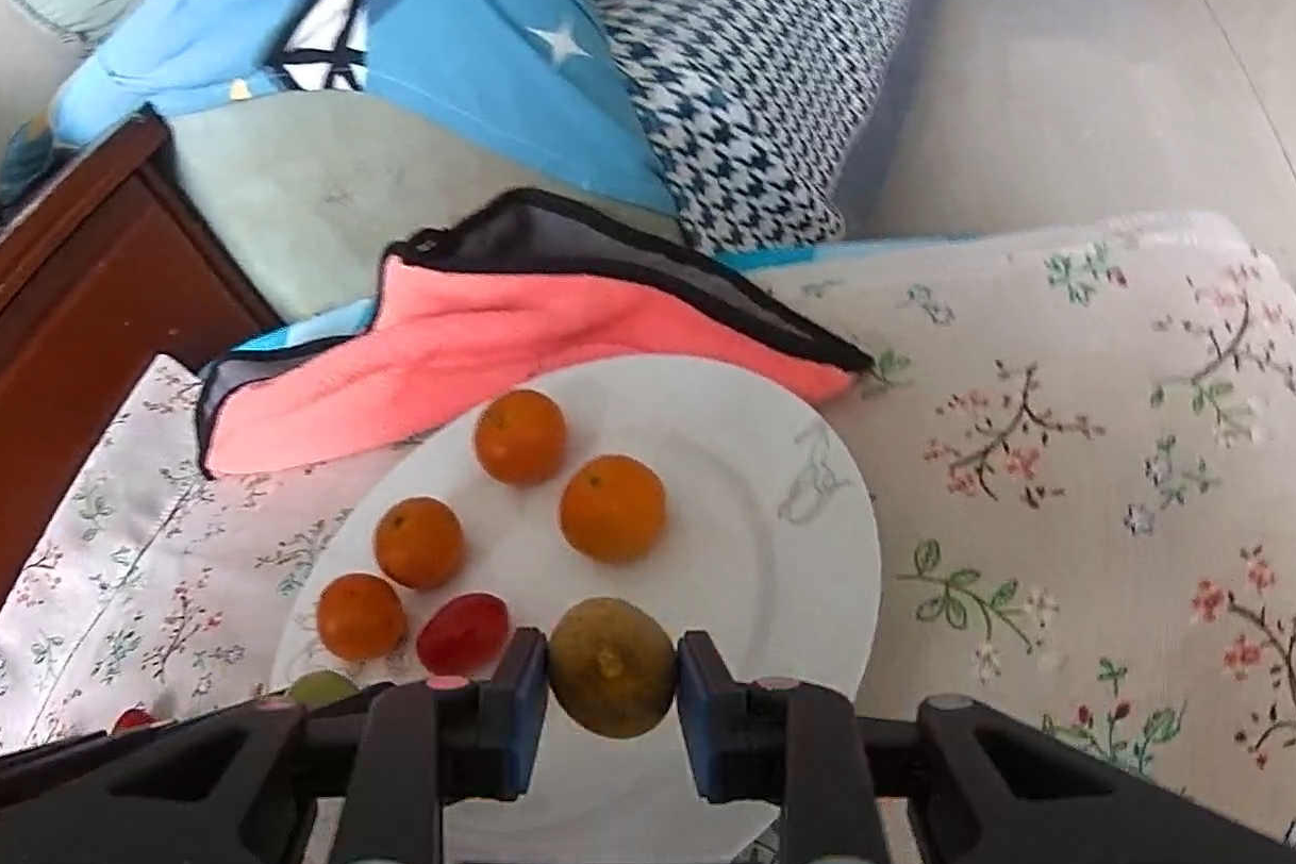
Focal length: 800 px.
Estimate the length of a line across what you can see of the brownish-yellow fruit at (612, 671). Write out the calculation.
Actual size ~ 2.5 cm
Edges: (612, 598), (612, 738)
Size in pixels = 738 - 598 = 140 px
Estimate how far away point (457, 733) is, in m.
0.092
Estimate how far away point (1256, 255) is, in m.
0.219
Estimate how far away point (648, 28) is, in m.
0.426
